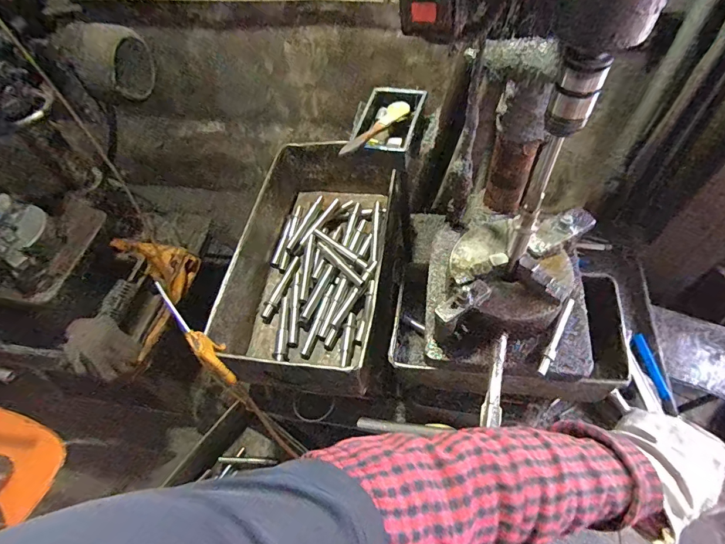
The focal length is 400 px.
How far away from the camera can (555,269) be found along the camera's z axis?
0.64 metres

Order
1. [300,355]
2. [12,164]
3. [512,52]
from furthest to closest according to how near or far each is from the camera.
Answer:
[12,164]
[300,355]
[512,52]

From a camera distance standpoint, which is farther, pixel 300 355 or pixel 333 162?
pixel 333 162

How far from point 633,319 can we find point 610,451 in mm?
819

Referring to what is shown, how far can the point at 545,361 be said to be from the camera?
2.062 ft

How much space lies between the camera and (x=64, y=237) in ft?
3.45

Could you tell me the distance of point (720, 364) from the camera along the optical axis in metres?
1.19

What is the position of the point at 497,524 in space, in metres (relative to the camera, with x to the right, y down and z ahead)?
(0.098, 0.183, 0.285)

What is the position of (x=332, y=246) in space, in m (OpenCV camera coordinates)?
(-0.074, -0.064, 1.030)

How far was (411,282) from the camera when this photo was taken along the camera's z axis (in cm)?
100.1

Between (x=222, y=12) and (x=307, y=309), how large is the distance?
1028 millimetres

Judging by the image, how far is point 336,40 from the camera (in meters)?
1.35

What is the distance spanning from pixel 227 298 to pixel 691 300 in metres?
1.44

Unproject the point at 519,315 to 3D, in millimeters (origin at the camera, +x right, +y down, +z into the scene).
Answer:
(246, 68, 619)

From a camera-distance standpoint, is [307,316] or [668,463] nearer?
[668,463]

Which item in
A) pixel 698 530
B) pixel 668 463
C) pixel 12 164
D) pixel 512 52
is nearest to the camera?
pixel 668 463

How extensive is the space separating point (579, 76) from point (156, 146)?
1990mm

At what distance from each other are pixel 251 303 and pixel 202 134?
1.20 m

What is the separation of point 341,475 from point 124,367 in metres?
1.05

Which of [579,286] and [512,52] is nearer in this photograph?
[512,52]

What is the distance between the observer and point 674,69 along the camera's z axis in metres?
1.07

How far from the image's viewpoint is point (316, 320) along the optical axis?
944 millimetres

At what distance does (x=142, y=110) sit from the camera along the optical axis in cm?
176.4
